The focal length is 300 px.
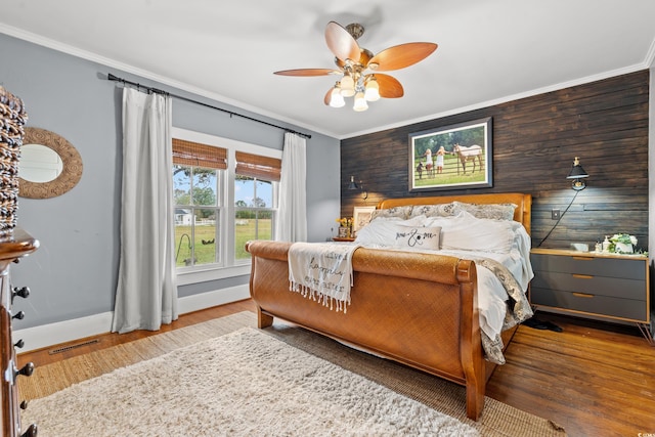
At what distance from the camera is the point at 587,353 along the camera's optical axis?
238 centimetres

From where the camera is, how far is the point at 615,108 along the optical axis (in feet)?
9.94

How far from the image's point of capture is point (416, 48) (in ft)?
6.70

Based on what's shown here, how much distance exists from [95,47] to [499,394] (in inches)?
159

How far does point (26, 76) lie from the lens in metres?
2.43

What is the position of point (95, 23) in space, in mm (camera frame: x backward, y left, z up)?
(-2295, 1750, 1476)

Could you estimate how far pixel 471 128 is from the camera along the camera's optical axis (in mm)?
3896

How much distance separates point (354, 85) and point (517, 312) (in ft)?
6.48

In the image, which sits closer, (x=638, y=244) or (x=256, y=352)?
(x=256, y=352)

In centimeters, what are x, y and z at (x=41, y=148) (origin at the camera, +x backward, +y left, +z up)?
(-246, 232, 56)

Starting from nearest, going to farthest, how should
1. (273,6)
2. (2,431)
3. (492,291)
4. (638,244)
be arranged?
(2,431) < (492,291) < (273,6) < (638,244)

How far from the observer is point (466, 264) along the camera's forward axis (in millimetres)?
1527

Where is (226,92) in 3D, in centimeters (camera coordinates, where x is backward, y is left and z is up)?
(-354, 118, 147)

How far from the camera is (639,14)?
2172mm

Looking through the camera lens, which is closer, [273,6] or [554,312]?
[273,6]

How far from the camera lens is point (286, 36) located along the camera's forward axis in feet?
7.97

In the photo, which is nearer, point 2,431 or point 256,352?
point 2,431

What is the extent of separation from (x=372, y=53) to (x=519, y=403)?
8.51ft

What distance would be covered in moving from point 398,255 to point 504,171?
270 centimetres

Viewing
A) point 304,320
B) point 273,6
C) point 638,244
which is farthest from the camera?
point 638,244

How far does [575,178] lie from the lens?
3182 mm

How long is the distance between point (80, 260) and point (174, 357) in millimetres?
1317

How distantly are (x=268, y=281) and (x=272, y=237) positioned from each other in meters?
1.75
